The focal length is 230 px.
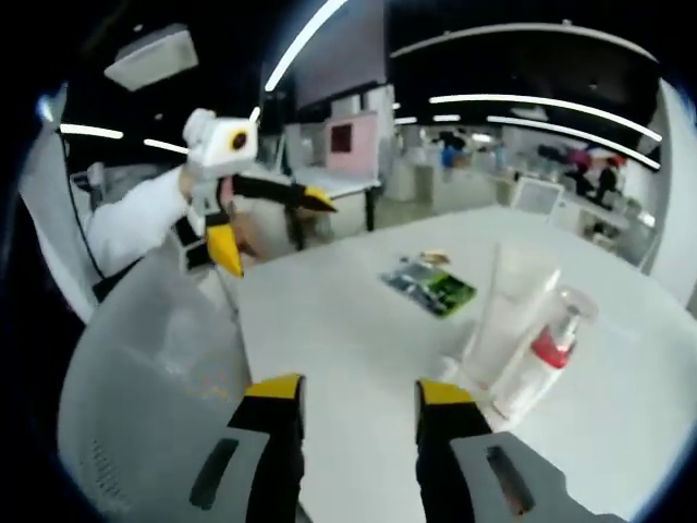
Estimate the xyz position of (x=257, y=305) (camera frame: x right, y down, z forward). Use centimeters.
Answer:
(-19.8, 6.3, 40.3)

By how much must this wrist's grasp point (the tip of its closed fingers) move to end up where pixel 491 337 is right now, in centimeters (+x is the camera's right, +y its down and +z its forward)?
(10.7, 0.4, 5.6)

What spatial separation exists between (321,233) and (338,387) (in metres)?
2.087

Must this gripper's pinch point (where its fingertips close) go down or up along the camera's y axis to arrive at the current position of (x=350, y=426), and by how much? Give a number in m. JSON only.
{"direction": "down", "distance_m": 0.111}

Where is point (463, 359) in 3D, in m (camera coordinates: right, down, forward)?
(0.123, 0.106, 0.250)

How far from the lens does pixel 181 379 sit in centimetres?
18.2

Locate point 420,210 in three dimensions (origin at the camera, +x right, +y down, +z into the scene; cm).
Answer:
(87.6, -92.0, 331.3)

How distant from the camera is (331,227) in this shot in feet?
6.976

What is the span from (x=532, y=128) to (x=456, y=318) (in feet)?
13.226

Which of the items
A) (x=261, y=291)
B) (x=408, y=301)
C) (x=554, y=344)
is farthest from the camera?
(x=261, y=291)

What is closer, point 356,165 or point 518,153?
point 356,165

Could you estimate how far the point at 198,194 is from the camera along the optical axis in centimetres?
18.1

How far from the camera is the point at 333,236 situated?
2.156 meters

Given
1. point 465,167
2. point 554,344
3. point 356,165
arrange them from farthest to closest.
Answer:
1. point 465,167
2. point 356,165
3. point 554,344

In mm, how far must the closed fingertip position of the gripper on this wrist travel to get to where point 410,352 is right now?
187

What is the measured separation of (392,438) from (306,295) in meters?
0.297

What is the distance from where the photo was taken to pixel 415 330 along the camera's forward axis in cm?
33.4

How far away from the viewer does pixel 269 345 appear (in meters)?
0.316

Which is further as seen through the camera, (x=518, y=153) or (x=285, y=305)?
(x=518, y=153)

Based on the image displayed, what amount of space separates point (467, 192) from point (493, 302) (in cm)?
283.1

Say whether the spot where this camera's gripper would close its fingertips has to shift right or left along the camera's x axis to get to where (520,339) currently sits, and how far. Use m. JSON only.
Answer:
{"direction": "right", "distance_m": 0.126}

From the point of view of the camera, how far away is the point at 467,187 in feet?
8.228

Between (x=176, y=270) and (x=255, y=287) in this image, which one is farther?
(x=255, y=287)

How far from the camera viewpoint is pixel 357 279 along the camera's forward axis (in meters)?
0.465

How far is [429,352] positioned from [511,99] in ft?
14.039

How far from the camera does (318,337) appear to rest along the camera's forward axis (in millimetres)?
332

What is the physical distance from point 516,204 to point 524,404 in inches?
70.11
